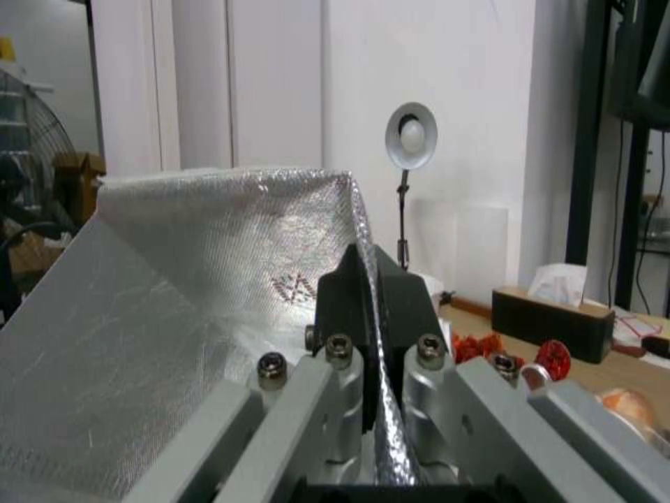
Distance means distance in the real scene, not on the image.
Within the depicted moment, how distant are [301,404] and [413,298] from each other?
0.052m

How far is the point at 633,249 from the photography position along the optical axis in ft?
3.951

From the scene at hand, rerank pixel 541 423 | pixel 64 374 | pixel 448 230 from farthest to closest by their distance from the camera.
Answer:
pixel 448 230 > pixel 64 374 > pixel 541 423

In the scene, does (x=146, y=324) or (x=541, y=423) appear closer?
(x=541, y=423)

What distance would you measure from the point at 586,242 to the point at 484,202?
262 mm

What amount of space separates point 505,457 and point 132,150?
3.715 ft

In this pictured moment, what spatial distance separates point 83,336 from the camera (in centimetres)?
19.2

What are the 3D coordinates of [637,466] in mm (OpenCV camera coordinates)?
(54, 29, 60)

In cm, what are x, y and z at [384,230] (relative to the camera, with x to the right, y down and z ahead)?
(18.2, -6.0, 129.5)

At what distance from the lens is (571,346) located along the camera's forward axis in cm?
71.8

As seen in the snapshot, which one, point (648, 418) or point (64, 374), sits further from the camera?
point (648, 418)

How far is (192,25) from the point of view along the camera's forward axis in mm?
1031

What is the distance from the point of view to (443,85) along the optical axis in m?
1.031

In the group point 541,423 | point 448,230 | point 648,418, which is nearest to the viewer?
point 541,423

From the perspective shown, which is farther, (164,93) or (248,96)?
(248,96)

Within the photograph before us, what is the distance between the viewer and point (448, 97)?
1.023m

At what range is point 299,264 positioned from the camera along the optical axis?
18.5 cm

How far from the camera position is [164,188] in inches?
7.40

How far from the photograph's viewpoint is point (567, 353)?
62.4 cm

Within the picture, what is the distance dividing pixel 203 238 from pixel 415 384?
0.480ft

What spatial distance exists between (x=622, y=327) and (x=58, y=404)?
1445 mm

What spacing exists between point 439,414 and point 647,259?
1.914 metres

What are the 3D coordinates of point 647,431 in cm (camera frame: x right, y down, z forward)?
(40.9, 17.7, 44.5)
